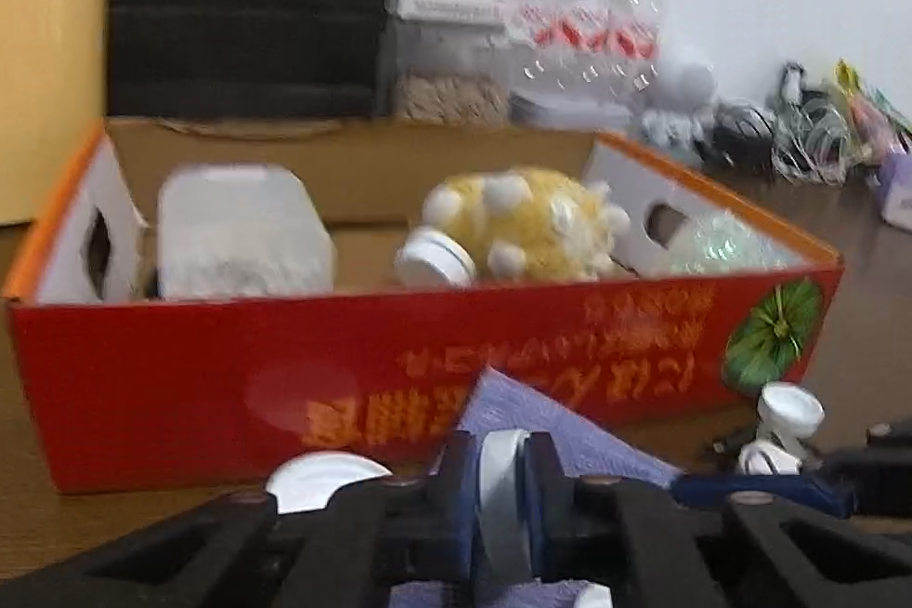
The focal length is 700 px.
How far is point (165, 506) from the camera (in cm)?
19.5
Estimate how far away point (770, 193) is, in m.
0.714
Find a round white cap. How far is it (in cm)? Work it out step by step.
Location: (430, 258)
Endpoints: (395, 257), (470, 257)
Size in pixels = 470 - 395 = 75 px
Actual size ≈ 3.6 cm
Depth = focal length * actual size / size in pixels = 700 * 3.6 / 75 = 33.6 cm
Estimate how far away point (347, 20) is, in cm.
53.0
